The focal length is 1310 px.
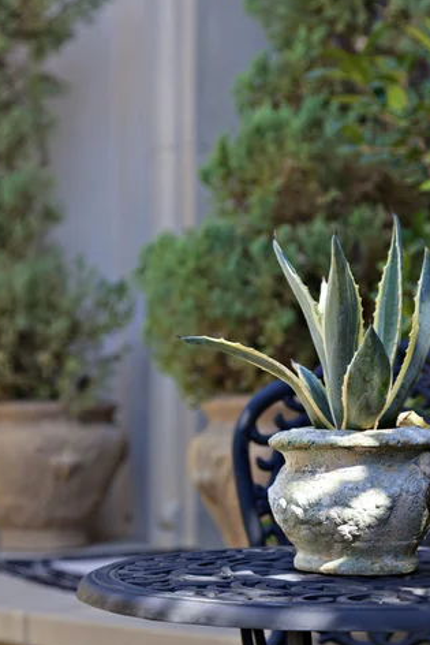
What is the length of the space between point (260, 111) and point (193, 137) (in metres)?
1.46

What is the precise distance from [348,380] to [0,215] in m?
4.31

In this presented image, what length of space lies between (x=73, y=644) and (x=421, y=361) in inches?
91.6

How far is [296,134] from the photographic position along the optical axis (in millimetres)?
4101

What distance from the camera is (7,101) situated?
242 inches

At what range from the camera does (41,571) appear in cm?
487

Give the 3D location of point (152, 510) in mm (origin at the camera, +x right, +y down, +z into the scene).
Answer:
(-283, 845, 5880)

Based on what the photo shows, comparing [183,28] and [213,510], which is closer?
[213,510]

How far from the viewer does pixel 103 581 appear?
5.54 ft

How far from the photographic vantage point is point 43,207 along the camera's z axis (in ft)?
19.7

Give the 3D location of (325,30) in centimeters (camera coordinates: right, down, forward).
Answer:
(38, -99, 444)

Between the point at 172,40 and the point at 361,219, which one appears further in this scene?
the point at 172,40

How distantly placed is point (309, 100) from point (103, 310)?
1959mm

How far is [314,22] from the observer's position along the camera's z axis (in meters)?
4.54

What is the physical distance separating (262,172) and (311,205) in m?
0.20

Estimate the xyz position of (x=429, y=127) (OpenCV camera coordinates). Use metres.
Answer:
(0.60, -0.55, 3.67)

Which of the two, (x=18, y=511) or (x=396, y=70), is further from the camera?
(x=18, y=511)

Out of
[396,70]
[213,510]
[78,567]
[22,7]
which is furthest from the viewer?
[22,7]

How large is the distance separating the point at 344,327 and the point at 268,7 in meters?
3.02

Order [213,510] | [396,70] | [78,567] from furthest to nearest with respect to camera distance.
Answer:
[78,567], [213,510], [396,70]

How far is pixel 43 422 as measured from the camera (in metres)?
5.65

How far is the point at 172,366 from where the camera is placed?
14.2ft

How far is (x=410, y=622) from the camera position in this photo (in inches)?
55.2
